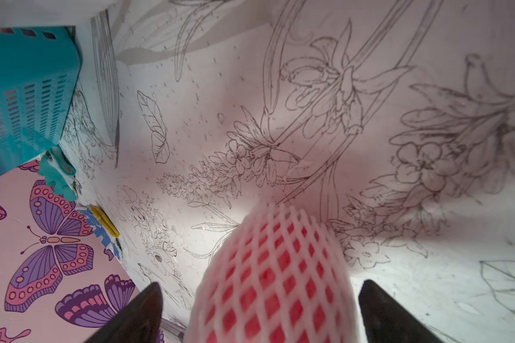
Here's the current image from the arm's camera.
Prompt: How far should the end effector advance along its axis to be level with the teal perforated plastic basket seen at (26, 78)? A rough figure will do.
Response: 12 cm

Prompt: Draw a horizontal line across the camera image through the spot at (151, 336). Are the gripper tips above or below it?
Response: above

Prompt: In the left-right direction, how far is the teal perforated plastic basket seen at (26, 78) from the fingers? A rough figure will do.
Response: left 20 cm

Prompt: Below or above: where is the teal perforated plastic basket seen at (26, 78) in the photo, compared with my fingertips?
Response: above

